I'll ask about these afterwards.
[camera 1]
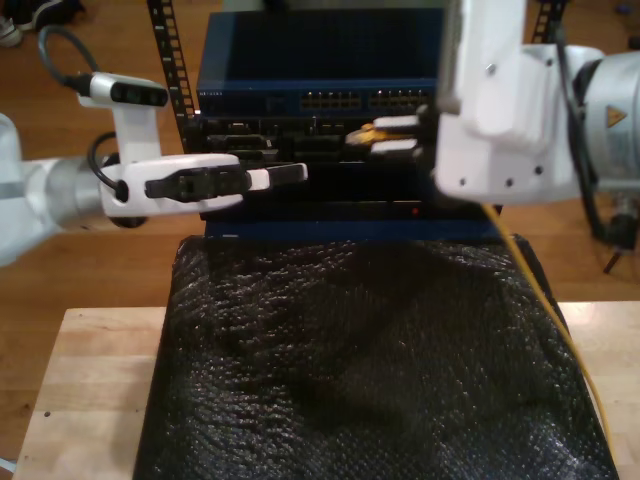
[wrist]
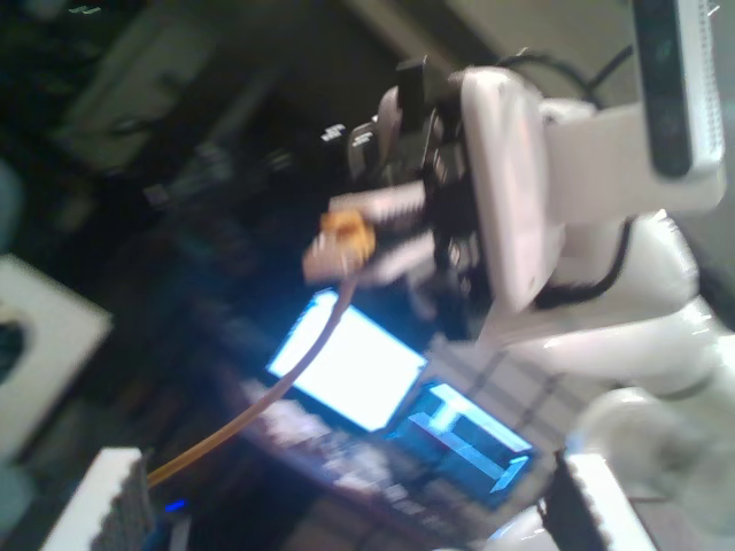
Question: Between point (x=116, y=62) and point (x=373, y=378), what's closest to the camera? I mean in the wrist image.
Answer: point (x=373, y=378)

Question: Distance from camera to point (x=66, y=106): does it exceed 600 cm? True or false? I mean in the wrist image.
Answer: False.

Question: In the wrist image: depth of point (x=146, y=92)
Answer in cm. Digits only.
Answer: 259

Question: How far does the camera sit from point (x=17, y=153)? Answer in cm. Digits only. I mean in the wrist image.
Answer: 249

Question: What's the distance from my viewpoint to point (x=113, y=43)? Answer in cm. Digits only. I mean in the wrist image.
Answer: 251

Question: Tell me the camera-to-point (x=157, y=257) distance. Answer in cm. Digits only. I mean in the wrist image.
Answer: 259

